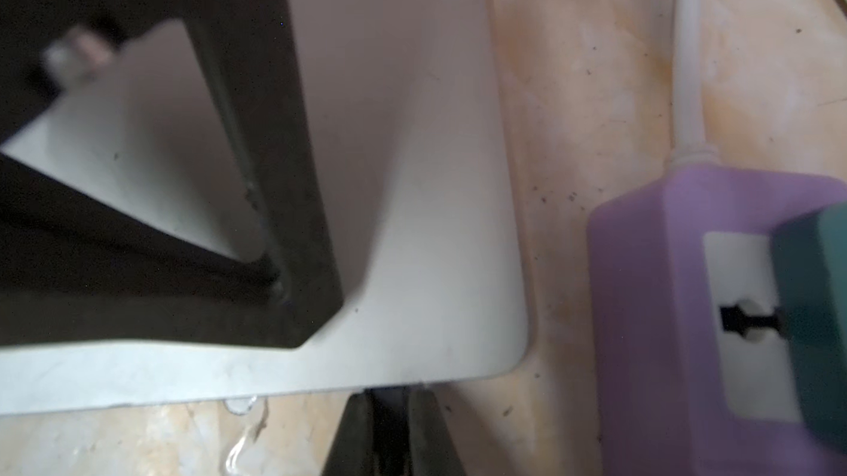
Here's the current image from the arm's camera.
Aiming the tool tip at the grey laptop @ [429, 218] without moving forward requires 1.0cm to the right and 3.9cm up.
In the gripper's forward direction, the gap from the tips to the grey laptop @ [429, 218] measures 2.6cm.
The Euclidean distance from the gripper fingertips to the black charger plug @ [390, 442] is 0.3cm.
